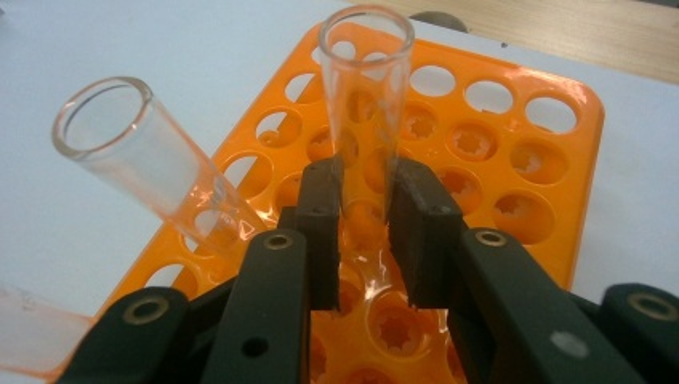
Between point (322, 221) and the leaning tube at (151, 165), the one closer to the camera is the leaning tube at (151, 165).
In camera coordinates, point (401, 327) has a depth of 9.9 centimetres.
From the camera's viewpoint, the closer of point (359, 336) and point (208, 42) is point (359, 336).
